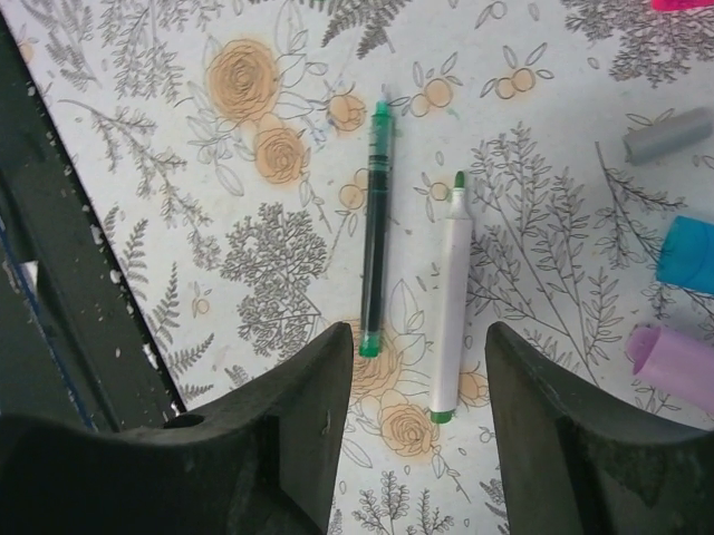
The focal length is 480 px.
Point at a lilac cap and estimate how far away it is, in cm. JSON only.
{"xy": [703, 376], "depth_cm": 18.2}
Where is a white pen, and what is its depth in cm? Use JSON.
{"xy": [456, 250], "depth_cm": 21.4}
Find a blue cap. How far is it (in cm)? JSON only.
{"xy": [710, 255], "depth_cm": 18.2}
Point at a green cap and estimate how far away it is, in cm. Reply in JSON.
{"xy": [437, 417], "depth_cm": 22.1}
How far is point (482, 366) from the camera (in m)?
0.22
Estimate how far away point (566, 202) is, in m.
0.20
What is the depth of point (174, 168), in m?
0.25
